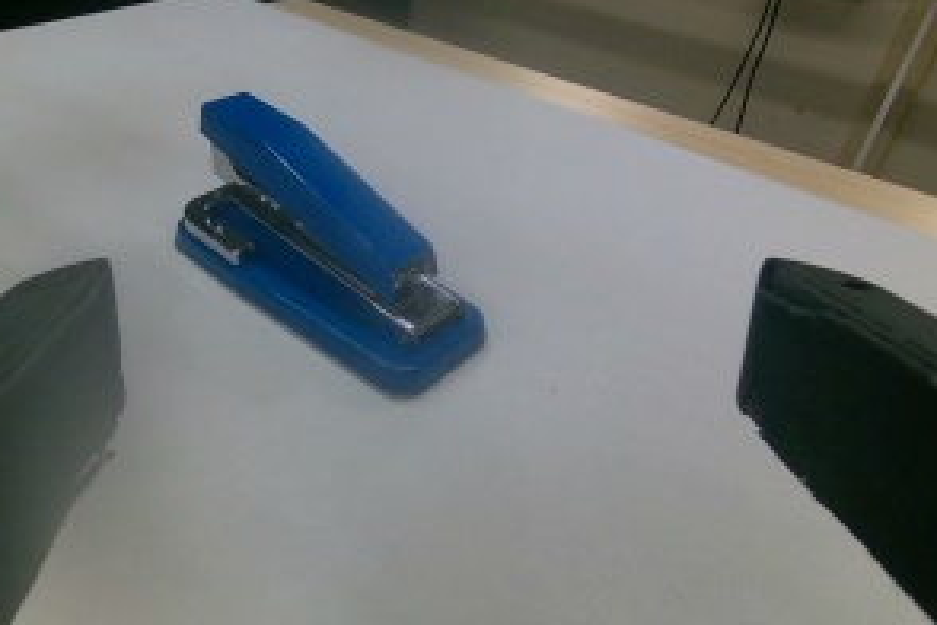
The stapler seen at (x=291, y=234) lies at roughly 10.3 inches from the camera.
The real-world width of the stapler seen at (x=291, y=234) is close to 2.3 inches.
